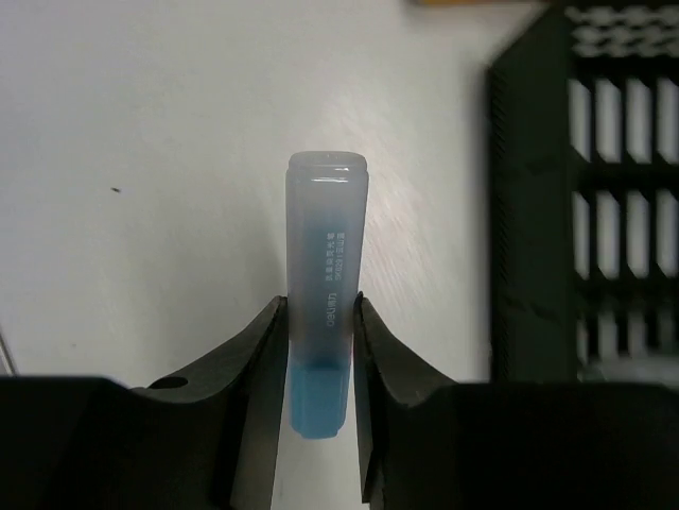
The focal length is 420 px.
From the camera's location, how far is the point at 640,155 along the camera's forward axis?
307 millimetres

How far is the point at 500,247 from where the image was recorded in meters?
0.283

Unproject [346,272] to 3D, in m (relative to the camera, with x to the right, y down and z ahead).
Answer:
(0.002, 0.004, 0.135)

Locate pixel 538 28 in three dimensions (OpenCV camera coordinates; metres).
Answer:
(0.106, -0.124, 0.219)

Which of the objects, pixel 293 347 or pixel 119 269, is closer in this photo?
pixel 293 347

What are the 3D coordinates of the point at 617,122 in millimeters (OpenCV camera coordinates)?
(205, -102, 303)

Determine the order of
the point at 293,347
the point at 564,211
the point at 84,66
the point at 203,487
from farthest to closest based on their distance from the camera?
the point at 84,66 → the point at 564,211 → the point at 293,347 → the point at 203,487

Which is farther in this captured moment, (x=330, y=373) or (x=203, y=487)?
(x=330, y=373)

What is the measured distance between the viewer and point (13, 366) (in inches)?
11.19

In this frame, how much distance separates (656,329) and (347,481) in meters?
0.258

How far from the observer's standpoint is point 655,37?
266 mm

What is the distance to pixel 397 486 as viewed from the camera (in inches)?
2.40

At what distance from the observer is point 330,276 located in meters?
0.134

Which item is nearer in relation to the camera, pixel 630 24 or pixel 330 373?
pixel 330 373

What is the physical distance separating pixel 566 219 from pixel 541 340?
0.228 feet

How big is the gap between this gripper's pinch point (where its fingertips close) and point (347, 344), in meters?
0.016

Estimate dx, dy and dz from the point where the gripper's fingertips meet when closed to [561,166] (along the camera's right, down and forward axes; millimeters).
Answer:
(120, -65, 61)

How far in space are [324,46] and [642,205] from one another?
0.263 meters

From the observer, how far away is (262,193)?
0.292 metres

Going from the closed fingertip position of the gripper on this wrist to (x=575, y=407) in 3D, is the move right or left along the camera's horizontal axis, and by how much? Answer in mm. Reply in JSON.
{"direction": "right", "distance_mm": 25}

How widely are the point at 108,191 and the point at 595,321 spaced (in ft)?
1.183

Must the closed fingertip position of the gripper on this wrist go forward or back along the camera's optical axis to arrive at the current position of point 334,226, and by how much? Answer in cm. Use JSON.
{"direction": "back", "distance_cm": 2.4}

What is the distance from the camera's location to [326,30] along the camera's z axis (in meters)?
0.289

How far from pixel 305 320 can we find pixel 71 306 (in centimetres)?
22.5

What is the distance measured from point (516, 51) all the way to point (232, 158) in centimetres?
19.1

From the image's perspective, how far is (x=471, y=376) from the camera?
1.018 feet

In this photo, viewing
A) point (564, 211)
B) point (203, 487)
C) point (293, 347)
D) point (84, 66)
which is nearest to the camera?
point (203, 487)
